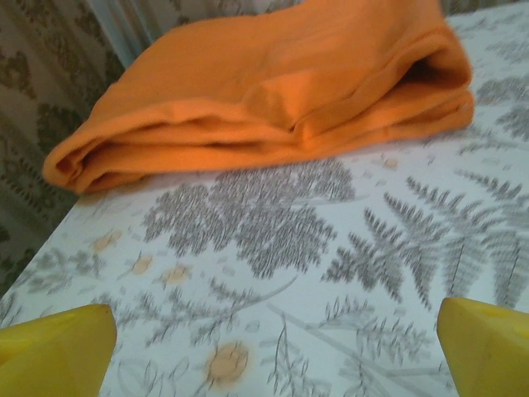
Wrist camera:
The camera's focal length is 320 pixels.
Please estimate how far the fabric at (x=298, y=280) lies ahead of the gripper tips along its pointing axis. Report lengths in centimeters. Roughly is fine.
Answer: 7 centimeters
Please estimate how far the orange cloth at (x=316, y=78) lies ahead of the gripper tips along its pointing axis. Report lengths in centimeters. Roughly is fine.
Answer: 19 centimeters
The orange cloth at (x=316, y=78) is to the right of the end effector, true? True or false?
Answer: true
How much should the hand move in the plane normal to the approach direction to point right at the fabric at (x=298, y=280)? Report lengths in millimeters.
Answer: right: 15 millimeters, down: 44 millimeters
